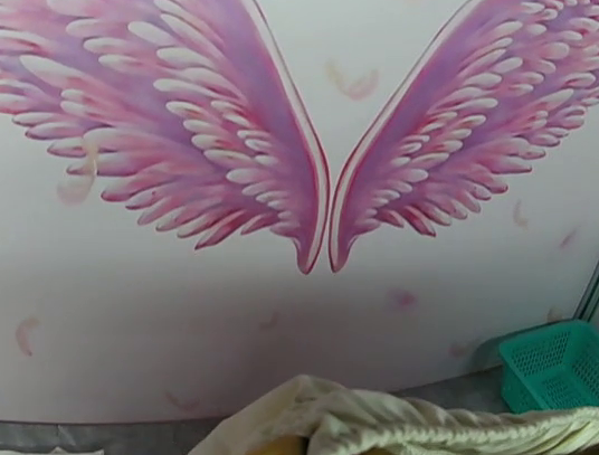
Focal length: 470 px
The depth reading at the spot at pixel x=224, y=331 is 62.4 centimeters.
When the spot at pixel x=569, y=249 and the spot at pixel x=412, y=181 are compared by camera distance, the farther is the spot at pixel x=569, y=249.
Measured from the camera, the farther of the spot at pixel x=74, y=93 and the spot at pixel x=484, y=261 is the spot at pixel x=484, y=261.
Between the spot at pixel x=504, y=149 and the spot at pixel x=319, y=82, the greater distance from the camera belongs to the spot at pixel x=504, y=149.
